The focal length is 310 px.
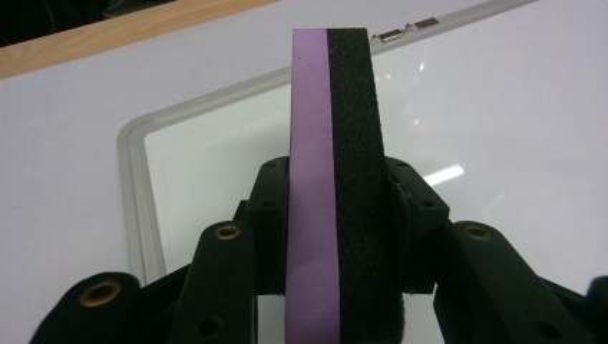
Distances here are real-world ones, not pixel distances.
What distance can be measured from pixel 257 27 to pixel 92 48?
17.9cm

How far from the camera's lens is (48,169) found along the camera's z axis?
0.709 feet

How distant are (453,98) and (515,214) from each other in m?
0.09

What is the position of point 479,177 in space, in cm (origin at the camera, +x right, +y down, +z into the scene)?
(10.2, 0.3, 17.8)

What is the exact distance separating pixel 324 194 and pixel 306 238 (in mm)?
12

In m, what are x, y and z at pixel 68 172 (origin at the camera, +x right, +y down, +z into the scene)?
(-0.162, 0.001, 0.213)

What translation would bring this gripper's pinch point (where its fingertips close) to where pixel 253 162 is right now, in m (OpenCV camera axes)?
(-0.042, -0.012, 0.083)

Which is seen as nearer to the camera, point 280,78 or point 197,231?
point 197,231

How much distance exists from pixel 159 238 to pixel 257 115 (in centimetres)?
10.0

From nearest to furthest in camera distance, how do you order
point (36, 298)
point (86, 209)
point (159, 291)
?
1. point (159, 291)
2. point (36, 298)
3. point (86, 209)

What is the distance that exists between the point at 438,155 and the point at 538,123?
0.07 meters

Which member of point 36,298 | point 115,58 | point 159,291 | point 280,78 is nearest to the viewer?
point 159,291

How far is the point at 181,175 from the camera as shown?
0.637 ft

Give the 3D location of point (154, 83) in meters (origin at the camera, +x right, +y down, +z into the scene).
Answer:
(-0.122, -0.072, 0.255)

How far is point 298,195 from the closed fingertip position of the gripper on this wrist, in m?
0.03

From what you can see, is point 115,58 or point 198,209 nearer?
point 198,209

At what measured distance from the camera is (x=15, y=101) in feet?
0.84

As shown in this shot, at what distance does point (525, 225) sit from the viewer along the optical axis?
0.16 meters

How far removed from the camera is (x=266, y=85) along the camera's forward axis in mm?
230

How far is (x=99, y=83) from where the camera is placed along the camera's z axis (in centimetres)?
26.0

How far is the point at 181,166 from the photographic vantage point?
0.648 feet

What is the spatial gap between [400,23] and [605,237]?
20.9 cm

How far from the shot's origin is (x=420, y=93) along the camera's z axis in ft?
0.71

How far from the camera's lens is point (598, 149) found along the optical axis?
18.2 cm

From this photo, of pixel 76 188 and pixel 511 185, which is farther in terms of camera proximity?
pixel 76 188

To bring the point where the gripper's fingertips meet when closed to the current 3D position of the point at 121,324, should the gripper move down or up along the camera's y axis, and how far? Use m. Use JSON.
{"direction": "down", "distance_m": 0.018}

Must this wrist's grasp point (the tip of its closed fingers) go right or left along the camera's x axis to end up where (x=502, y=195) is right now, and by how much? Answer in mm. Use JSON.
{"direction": "right", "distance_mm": 100}
